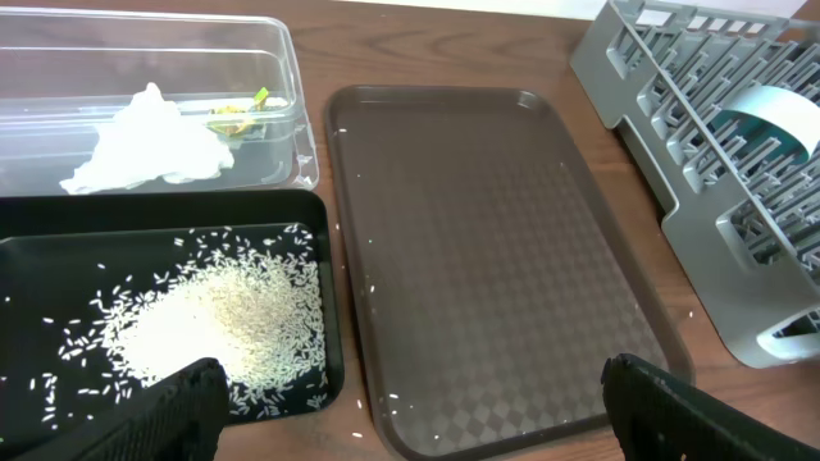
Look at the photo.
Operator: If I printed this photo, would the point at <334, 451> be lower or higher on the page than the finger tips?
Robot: lower
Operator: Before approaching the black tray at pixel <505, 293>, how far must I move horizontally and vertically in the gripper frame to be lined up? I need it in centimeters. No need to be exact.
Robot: 9 to the right, then 15 down
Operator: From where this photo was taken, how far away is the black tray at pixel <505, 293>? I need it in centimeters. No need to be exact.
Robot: 39
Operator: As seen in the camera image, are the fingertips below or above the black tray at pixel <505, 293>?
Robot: below
